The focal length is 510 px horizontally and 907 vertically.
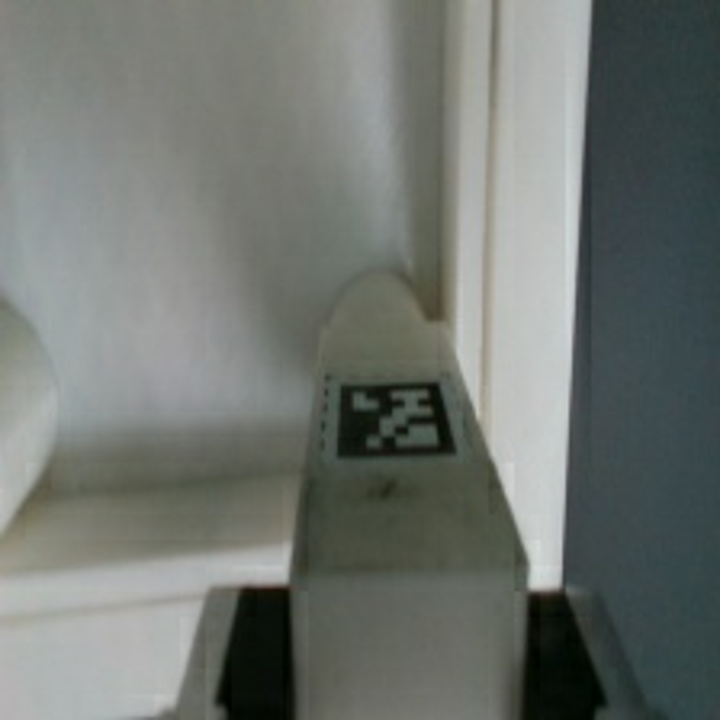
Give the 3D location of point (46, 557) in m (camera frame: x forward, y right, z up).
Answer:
(0.142, -0.089, -0.032)

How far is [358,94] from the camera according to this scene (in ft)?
0.475

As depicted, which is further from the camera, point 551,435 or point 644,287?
point 644,287

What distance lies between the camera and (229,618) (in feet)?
0.255

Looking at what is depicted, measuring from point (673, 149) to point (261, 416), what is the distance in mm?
132

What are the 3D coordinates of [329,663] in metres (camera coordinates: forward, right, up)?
(0.066, -0.005, -0.023)

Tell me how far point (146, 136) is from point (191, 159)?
1.3 cm

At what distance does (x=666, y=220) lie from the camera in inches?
6.12

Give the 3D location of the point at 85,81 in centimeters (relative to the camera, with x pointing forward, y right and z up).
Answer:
(14.2, -7.8, 4.3)

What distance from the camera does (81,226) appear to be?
148 mm

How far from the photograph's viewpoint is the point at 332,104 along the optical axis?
0.145 meters

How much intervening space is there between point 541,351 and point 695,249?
65 millimetres

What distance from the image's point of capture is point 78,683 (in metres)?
0.142

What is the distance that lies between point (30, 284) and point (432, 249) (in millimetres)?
119

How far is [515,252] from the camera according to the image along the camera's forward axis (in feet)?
0.415

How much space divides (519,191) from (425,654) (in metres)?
0.078

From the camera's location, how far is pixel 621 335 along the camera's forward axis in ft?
0.529

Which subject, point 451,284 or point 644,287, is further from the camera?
point 644,287

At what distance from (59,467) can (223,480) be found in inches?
1.99

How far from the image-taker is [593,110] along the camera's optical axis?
14.9cm
